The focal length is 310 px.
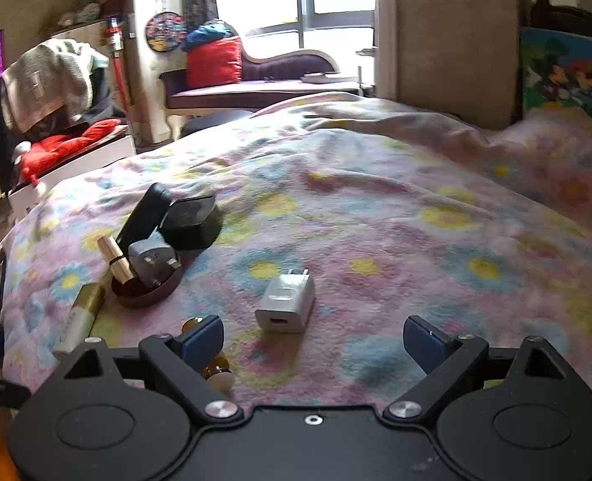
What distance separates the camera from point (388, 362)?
17.3 centimetres

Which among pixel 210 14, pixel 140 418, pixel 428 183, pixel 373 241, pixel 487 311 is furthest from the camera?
pixel 210 14

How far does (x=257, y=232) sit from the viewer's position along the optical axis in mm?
325

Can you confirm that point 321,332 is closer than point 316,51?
Yes

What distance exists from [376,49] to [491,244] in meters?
0.770

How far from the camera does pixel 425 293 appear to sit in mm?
215

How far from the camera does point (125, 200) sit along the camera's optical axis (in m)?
0.440

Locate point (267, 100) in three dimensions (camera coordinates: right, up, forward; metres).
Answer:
(-0.156, 0.725, 1.512)

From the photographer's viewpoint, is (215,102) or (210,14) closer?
(215,102)

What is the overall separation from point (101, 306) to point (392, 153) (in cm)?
45.3

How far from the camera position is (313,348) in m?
0.195

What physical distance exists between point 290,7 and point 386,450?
245.7 cm

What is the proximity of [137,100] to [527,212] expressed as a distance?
2.698 m

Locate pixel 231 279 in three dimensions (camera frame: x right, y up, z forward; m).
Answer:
(-0.055, -0.033, 0.264)

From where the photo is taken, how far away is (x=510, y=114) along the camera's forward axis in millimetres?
608

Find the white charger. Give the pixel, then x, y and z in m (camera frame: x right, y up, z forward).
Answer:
(287, 301), at (-0.006, -0.041, 0.208)

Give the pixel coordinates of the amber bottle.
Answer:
(213, 364)

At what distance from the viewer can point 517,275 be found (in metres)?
0.212

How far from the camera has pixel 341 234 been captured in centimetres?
29.5
